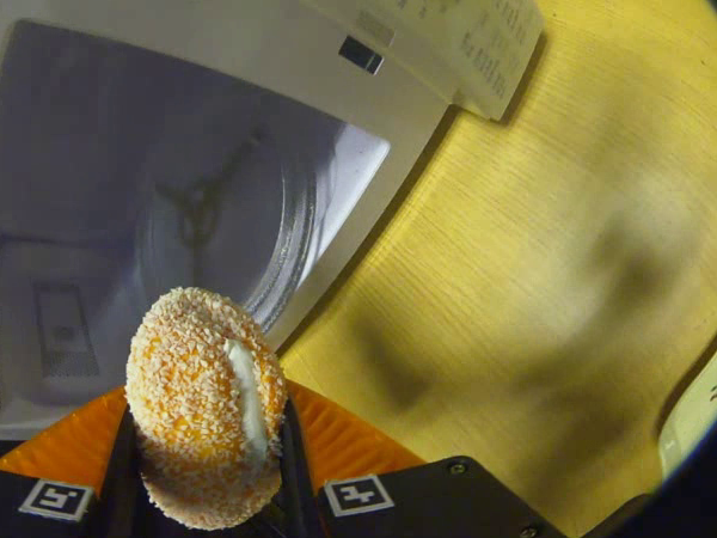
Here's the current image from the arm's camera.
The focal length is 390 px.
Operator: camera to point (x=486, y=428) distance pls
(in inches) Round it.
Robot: Estimated at 8 in.
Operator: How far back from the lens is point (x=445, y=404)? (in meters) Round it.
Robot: 0.21 m.
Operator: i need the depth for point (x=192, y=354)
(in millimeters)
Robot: Its depth is about 102 mm.
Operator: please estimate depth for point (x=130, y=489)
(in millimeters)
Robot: 70 mm, roughly.
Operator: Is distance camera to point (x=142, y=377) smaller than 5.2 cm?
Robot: No.
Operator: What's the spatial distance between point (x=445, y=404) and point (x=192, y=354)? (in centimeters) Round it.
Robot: Straight line: 16 cm.
